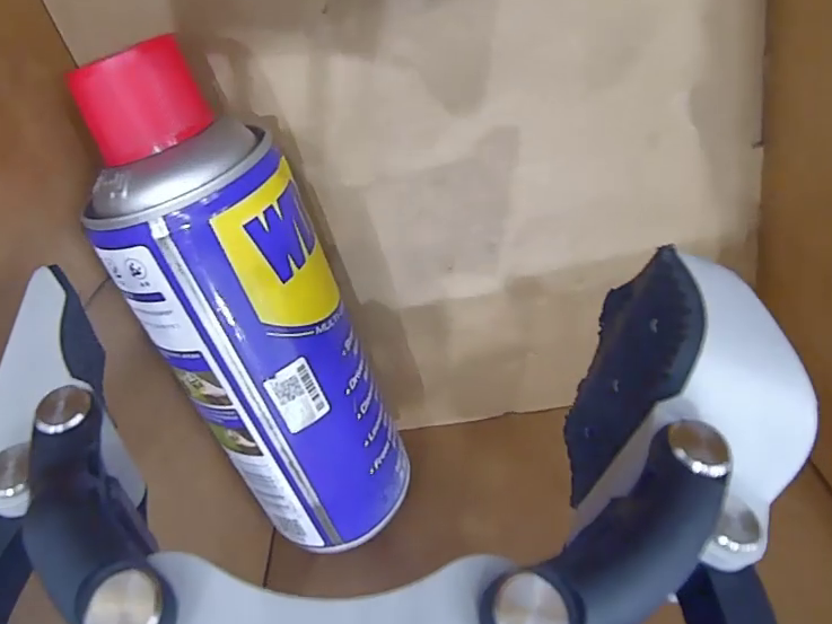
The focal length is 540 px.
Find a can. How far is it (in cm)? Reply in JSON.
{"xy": [244, 335], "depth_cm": 16.0}
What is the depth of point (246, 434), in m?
0.18
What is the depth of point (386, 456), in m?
0.21
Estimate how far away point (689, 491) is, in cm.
6.6
